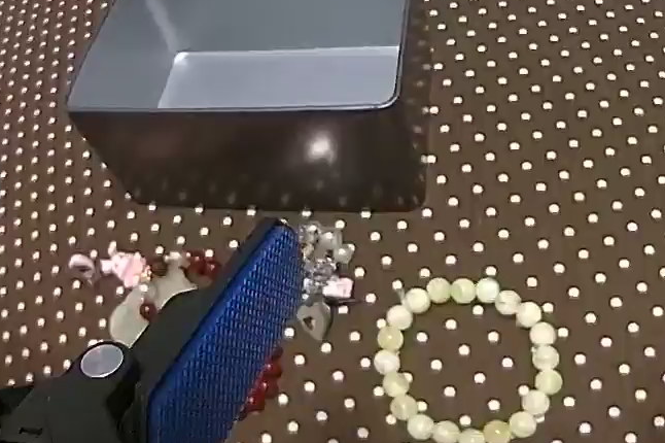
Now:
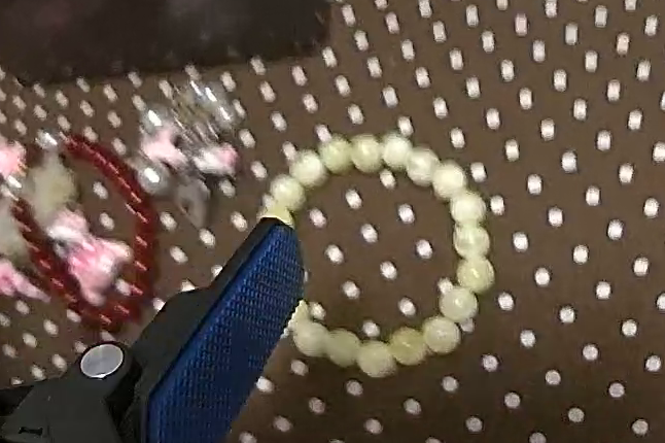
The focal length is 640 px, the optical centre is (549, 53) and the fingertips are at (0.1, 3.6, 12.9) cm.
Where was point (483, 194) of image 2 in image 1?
[553, 324]
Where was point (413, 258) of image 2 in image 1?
[499, 369]
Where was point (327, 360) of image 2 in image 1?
[433, 442]
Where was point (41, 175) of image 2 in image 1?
[166, 284]
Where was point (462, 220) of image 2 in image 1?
[538, 343]
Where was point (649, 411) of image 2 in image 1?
out of view
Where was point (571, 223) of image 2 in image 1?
[618, 346]
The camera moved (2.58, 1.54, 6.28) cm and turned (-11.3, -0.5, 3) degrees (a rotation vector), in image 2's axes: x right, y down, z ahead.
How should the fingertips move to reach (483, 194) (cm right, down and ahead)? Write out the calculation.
In image 1: (553, 324)
Lens distortion: significant, but it mostly cancels in the depth
Without the rotation = (553, 324) rotated by (11.3, 0.5, -3) degrees = (568, 184)
Disparity in x = 568 - 483 = 85 px
Pixels from centre = 568 - 549 = 19 px
Depth = (focal length × move right - pixels from centre × move ahead) / disparity = (640 × 2.58 - 19 × 6.28) / 85 = (1651.2 - 119.32) / 85 = 1531.88 / 85 = 18.0 cm
Right of the camera = (x - centre x) × depth / focal length = (483 - 549) × 18.0 / 640 = -1.9 cm
Down from the camera = (y - centre y) × depth / focal length = (194 - 53) × 18.0 / 640 = 4.0 cm
From the fingertips = (right, down, depth) - fingertips = (-1.9, 4.0, 18.0) - (0.1, 3.6, 12.9) = (-2.0, 0.4, 5.1) cm
Between the fingers? no
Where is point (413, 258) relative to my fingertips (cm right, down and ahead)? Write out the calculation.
In image 1: (499, 369)
Lens distortion: significant, but it mostly cancels in the depth
Without the rotation = (499, 369) rotated by (11.3, 0.5, -3) degrees = (520, 226)
Disparity in x = 520 - 413 = 107 px
Pixels from centre = 520 - 549 = -29 px
Depth = (focal length × move right - pixels from centre × move ahead) / disparity = (640 × 2.58 - (-29) × 6.28) / 107 = (1651.2 - (-182.12)) / 107 = 1833.32 / 107 = 17.1 cm
Right of the camera ≈ -3.8 cm
Down from the camera ≈ 5.8 cm
From the fingertips = (right, down, depth) - fingertips = (-3.8, 5.8, 17.1) - (0.1, 3.6, 12.9) = (-3.9, 2.2, 4.2) cm
Between the fingers? no
